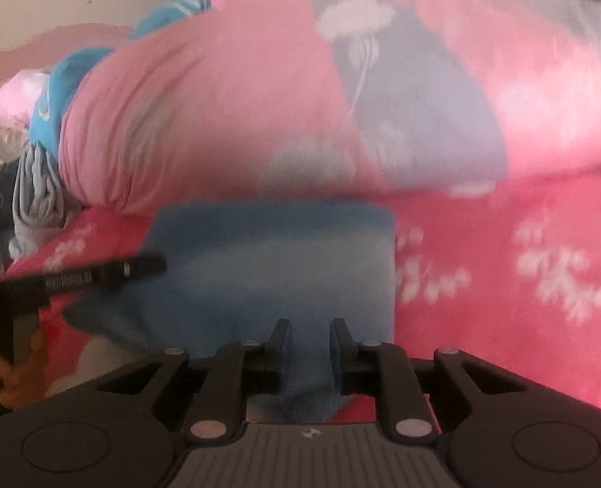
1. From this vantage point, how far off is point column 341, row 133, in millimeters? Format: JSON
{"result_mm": 336}
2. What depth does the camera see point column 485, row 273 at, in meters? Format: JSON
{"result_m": 0.246}
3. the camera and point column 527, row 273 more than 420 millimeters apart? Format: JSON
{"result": false}
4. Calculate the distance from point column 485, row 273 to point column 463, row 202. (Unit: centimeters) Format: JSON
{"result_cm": 12.5}
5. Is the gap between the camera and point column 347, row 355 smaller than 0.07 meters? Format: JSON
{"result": false}
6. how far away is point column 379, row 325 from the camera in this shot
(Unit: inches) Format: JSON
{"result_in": 8.1}
